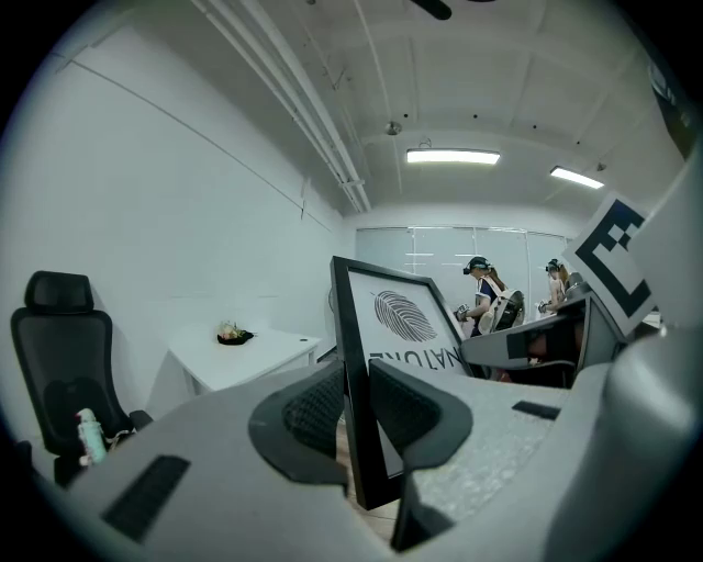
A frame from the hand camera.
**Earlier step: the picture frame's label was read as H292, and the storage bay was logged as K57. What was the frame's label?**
The frame's label was H292.

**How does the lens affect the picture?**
Wide fisheye distortion with dark corners

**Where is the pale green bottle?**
On the black chair at the left

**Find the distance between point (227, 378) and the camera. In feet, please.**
approximately 2.0 feet

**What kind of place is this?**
A white-walled indoor office or lab room

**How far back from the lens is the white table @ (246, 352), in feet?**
approximately 2.9 feet

